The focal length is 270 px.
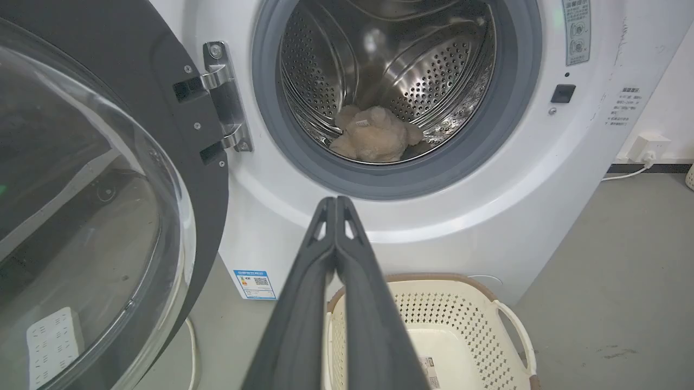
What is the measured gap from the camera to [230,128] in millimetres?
347

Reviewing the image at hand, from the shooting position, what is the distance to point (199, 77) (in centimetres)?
28.2

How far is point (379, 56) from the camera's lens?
0.632m

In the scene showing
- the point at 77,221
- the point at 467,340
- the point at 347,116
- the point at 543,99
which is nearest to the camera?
the point at 77,221

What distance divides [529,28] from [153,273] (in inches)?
18.50

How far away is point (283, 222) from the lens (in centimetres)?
43.9

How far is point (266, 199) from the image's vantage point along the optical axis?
41.9 centimetres

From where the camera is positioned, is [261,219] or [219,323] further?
[219,323]

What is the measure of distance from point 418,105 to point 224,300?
2.276ft

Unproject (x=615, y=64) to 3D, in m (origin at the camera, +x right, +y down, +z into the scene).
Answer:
(0.294, -0.133, 0.264)

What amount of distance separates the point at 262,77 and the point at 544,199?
1.389 ft

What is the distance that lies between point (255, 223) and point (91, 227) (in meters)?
0.225

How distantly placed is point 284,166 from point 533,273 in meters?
0.495

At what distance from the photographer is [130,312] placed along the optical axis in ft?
0.863

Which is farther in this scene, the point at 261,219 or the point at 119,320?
the point at 261,219

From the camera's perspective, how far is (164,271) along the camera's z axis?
261 mm

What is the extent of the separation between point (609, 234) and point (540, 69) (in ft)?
2.453

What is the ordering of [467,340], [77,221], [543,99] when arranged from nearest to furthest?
[77,221] < [543,99] < [467,340]

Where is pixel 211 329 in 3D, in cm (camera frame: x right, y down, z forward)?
(-28.9, 31.4, 57.7)

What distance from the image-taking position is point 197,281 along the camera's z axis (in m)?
0.331

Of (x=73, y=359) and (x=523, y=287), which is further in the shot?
(x=523, y=287)

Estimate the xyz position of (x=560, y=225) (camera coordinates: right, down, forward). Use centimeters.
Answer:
(34.6, 5.9, 40.6)

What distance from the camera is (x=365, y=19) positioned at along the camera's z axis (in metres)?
0.584
